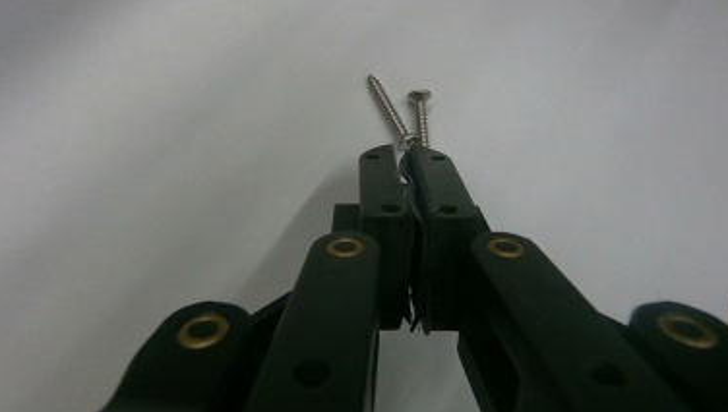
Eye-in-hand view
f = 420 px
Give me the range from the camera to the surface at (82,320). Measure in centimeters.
9.1

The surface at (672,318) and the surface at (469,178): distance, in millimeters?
62

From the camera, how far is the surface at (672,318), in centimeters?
6.1

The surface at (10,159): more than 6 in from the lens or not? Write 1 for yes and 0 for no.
0

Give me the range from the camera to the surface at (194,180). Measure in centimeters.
10.4

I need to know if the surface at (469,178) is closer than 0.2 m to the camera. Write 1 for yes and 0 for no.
1

